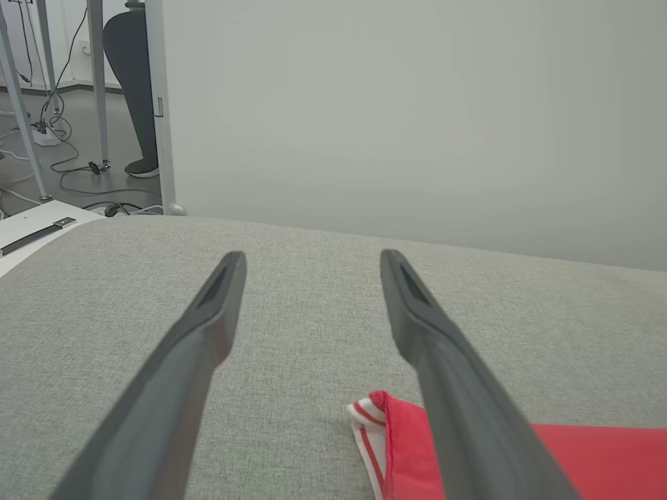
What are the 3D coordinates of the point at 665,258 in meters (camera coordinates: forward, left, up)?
(0.643, -0.600, -0.016)

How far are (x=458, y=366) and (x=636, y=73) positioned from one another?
2.134 feet

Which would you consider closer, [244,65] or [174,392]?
[174,392]

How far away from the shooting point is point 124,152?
1.496 meters

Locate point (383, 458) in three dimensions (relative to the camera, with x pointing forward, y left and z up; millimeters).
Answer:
(202, -29, -122)

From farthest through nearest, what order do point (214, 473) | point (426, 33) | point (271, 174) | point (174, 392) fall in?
point (271, 174) > point (426, 33) > point (214, 473) > point (174, 392)

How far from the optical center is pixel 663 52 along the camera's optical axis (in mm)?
479

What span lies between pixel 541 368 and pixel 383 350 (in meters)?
0.128

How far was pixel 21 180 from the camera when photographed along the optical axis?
111.7 cm

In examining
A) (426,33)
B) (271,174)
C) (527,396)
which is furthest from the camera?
(271,174)

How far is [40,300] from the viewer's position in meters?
0.261

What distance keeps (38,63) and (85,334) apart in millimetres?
2761

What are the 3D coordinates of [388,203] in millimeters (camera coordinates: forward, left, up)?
(607, -96, 83)

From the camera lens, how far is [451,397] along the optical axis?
0.227ft

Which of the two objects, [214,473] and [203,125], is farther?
[203,125]

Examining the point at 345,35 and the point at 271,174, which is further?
the point at 271,174

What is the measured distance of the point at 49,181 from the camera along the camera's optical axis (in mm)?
1152

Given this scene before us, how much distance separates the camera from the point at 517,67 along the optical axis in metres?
0.493

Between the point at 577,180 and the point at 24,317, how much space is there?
2.442 ft

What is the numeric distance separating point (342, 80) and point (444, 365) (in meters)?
0.511

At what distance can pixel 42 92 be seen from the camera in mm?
2039

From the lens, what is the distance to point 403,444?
0.204 meters

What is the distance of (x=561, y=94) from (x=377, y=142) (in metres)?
0.272
